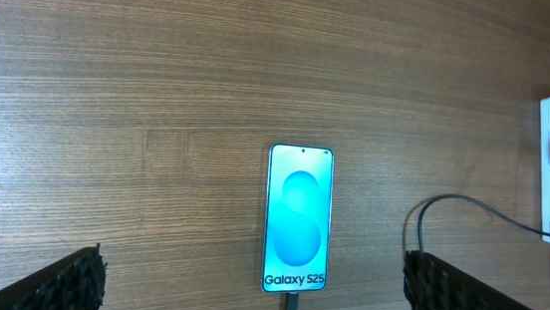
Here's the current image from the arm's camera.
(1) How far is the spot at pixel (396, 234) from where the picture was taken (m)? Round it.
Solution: 0.38m.
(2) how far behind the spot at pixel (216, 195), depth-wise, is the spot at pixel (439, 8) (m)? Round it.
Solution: 0.11m.
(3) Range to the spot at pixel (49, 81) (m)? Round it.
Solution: 0.26m.
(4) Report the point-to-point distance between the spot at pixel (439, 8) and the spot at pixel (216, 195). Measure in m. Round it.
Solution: 0.37m.
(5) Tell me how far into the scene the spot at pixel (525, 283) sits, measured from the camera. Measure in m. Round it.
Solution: 0.45m.
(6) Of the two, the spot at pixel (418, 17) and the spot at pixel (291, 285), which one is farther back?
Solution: The spot at pixel (418, 17).
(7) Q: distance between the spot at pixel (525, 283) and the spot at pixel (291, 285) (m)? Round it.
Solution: 0.35m.
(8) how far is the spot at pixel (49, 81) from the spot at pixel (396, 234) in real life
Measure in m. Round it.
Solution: 0.38m.
